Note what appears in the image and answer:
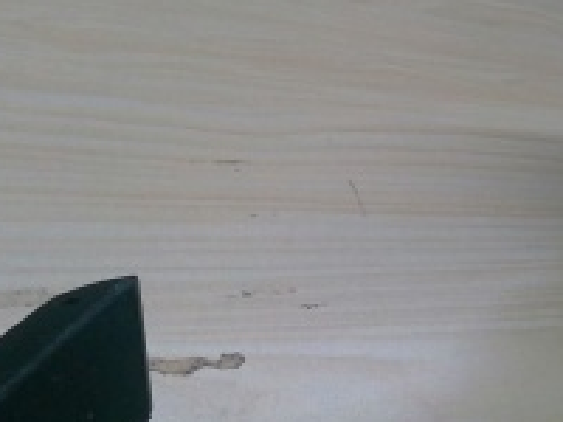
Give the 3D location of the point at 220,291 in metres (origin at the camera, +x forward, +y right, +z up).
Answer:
(0.185, -0.017, -0.024)

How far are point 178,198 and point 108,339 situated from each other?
0.421 ft

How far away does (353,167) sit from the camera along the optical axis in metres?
0.242

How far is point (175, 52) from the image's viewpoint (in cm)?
27.1

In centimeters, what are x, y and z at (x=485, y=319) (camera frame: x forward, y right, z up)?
(19.9, 6.9, -3.7)

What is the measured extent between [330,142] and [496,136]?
0.299 feet

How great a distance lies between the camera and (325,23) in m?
0.325

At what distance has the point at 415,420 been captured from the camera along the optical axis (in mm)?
165

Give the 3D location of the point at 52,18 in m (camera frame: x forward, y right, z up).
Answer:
(0.266, -0.089, 0.076)

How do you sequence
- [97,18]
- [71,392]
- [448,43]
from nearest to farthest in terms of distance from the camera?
1. [71,392]
2. [97,18]
3. [448,43]

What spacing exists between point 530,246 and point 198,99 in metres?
0.143

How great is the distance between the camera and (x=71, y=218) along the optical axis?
0.193 m

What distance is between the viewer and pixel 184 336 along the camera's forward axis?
0.561 feet

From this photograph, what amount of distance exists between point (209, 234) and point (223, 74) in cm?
9.3

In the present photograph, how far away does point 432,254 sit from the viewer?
21.6 cm

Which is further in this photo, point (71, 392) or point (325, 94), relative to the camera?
point (325, 94)

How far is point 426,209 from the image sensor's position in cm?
23.4

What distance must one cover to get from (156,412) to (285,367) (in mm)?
36

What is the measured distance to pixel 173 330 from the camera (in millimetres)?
171

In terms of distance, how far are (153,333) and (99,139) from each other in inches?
3.19

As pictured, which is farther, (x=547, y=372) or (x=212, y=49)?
(x=212, y=49)

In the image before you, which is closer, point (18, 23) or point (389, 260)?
point (389, 260)

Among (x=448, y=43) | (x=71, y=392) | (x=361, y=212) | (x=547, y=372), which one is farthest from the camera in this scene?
(x=448, y=43)
